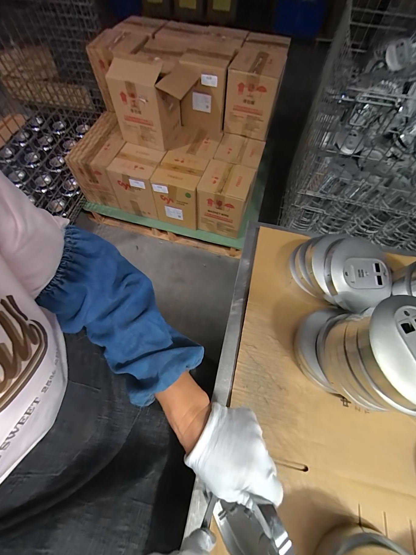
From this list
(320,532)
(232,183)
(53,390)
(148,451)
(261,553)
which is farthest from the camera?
(232,183)

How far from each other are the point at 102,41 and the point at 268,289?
1292 mm

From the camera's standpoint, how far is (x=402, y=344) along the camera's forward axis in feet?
0.90

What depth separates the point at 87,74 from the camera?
126.8cm

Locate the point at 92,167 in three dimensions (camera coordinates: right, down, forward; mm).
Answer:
(-525, -501, 1071)

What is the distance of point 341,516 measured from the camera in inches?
12.15

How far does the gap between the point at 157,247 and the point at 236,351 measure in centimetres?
101.5

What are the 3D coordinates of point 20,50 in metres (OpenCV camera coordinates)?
(-1.023, -1.237, 1.284)

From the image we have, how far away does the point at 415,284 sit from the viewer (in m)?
0.39

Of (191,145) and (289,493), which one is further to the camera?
(191,145)

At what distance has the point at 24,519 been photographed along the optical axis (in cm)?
28.7

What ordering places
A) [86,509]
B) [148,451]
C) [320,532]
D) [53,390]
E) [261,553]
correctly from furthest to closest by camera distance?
[148,451]
[86,509]
[320,532]
[261,553]
[53,390]

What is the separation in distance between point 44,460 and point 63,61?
5.944ft

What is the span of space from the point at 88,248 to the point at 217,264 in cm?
102.0

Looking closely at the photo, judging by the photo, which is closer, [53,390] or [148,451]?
[53,390]

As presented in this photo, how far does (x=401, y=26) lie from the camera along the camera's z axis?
138.4 centimetres

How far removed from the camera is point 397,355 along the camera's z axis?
27.1cm

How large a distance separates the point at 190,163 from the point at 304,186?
0.55 meters

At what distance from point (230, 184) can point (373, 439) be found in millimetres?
981

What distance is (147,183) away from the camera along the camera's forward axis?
1.07 m

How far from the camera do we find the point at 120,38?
100.9 cm

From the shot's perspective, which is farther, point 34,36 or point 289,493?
point 34,36

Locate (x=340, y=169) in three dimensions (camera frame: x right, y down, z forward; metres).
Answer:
(0.564, -0.458, 1.001)
